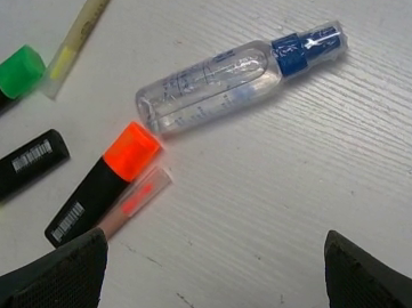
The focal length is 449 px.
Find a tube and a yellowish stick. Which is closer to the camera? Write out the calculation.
Tube: at (239, 78), depth: about 26.3 cm
Yellowish stick: at (90, 18), depth: about 31.4 cm
Compare the depths: 26.3 < 31.4
Answer: tube
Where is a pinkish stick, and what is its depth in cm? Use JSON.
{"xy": [136, 196], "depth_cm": 30.3}
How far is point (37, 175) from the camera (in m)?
0.322
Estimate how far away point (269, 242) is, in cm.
28.7
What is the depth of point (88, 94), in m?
0.321
